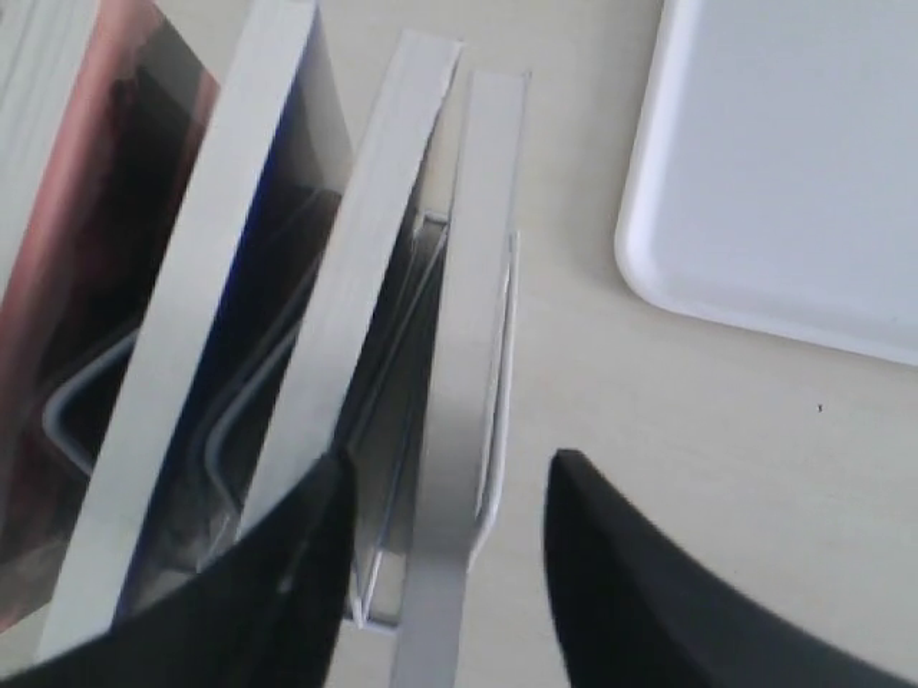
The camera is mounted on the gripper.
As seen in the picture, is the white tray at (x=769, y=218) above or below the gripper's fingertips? above
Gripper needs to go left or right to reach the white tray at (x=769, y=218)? right
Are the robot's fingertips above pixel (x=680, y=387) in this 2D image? no
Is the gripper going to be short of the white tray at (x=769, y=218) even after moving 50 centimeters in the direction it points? no
